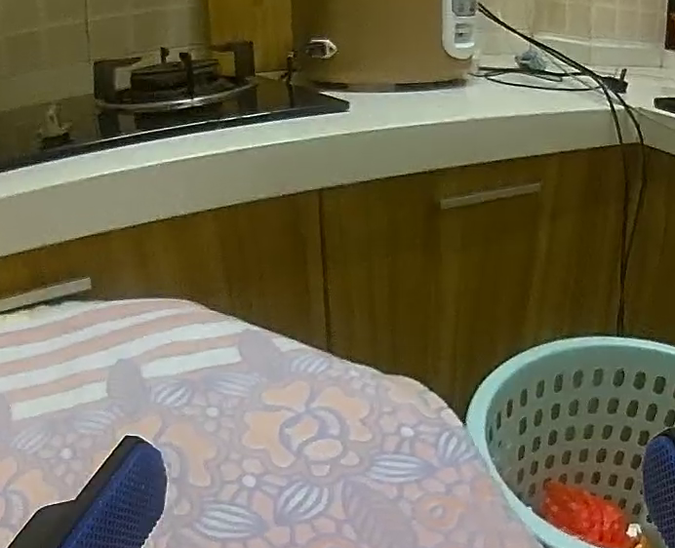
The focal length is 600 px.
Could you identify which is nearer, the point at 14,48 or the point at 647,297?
the point at 647,297

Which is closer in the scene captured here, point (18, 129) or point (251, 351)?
point (251, 351)

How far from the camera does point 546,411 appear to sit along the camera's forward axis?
1.694 feet

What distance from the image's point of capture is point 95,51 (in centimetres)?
92.2

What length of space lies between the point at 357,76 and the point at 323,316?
318mm

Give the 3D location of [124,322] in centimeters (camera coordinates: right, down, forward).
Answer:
(-16.6, 3.7, 44.6)

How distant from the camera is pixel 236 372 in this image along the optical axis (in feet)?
1.31

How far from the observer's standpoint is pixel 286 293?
601 millimetres

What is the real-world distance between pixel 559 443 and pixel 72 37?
946 mm

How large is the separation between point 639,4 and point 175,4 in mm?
980

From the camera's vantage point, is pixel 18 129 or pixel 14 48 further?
pixel 14 48

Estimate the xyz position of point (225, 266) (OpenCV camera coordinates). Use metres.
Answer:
(-0.106, -0.007, 0.560)

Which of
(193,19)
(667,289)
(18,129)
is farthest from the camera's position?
(193,19)

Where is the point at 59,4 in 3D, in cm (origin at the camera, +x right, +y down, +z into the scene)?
(-48.0, -44.8, 86.4)

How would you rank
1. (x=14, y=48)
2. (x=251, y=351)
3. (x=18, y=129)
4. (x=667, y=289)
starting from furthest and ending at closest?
1. (x=14, y=48)
2. (x=667, y=289)
3. (x=18, y=129)
4. (x=251, y=351)

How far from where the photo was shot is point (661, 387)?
491 mm

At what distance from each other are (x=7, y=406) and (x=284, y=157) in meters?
0.31

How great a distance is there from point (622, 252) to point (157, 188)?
622mm

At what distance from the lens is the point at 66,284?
488 millimetres

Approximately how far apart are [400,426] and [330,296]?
0.933ft

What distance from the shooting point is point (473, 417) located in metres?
0.43

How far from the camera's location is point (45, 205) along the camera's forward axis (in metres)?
0.45

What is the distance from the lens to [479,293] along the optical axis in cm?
71.4
